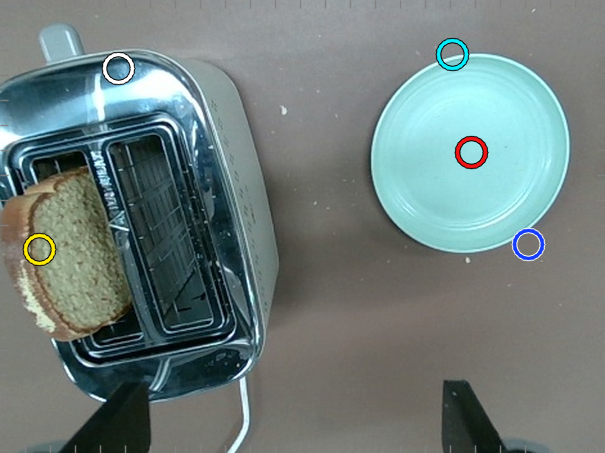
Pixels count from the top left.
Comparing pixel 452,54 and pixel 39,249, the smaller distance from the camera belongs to pixel 39,249.
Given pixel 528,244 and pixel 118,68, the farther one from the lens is pixel 528,244.
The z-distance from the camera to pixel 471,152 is 49.9cm.
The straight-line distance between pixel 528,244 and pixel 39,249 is 46.4cm.
